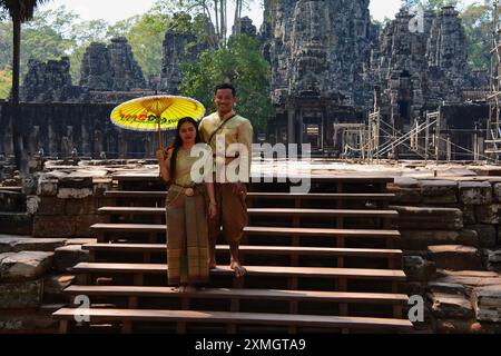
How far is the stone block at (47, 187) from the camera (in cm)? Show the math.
Opposite edges: (37, 187), (57, 187)
Actual size ≈ 23.9 cm
Size in the image = 57 − 37 = 20 px
Focal length ≈ 580 px
Distance from the camera = focal length × actual size / size in the image = 580 × 23.9 / 20 = 693.1 cm
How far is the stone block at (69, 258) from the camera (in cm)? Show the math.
Opposite edges: (53, 268), (87, 250)
Actual size ≈ 39.4 cm
Size in the image = √((87 − 53)² + (268 − 250)²) = 38 px
Distance from the camera = focal length × actual size / size in the image = 580 × 39.4 / 38 = 601.4 cm
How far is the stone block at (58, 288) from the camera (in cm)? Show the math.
Opposite edges: (43, 282), (72, 282)
Actual size ≈ 28.2 cm
Size in the image = 72 − 43 = 29 px
Distance from the camera = focal length × actual size / size in the image = 580 × 28.2 / 29 = 564.0 cm
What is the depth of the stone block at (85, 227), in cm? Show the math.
Opposite edges: (87, 214), (87, 237)
Actual size ≈ 27.8 cm
Size in the image = 237 − 214 = 23 px
Distance from the camera = focal length × actual size / size in the image = 580 × 27.8 / 23 = 701.0 cm
